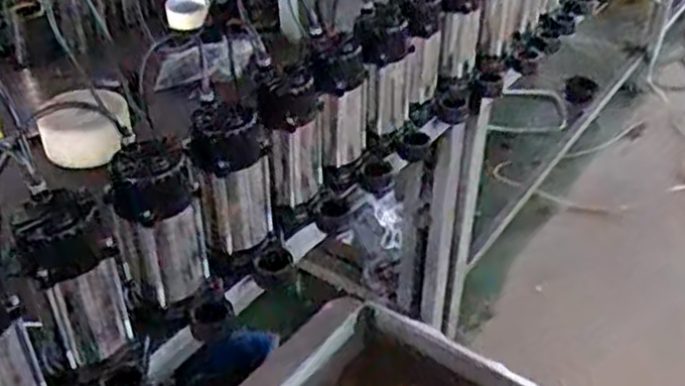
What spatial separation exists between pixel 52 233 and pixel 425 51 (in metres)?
0.730

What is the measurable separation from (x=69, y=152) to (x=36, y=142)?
95mm

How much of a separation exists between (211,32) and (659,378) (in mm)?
1515

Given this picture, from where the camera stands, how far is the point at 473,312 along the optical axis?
2030mm

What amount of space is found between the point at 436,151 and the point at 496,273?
773 millimetres

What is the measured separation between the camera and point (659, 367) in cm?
203.3

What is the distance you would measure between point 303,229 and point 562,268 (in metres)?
1.327

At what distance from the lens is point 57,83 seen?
143.5cm

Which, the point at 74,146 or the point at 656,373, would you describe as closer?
the point at 74,146

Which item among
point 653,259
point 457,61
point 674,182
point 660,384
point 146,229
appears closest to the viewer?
point 146,229

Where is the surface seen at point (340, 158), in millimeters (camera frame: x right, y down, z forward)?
(-2, -55, 1173)

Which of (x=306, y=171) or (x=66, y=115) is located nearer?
(x=306, y=171)

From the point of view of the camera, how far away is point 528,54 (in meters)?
1.536

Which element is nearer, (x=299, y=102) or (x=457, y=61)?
(x=299, y=102)

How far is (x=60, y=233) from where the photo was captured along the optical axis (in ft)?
2.505

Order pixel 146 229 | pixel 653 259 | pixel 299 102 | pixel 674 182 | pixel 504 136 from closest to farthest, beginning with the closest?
pixel 146 229, pixel 299 102, pixel 653 259, pixel 674 182, pixel 504 136

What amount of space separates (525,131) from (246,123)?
2025 millimetres

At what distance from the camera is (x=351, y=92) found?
1113mm

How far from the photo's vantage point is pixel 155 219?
86.0cm

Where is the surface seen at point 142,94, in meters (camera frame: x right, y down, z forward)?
(-0.371, -0.183, 1.352)

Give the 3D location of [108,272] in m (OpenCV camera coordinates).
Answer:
(-0.256, 0.087, 0.796)

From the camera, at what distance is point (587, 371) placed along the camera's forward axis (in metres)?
1.993

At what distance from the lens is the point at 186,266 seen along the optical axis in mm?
915
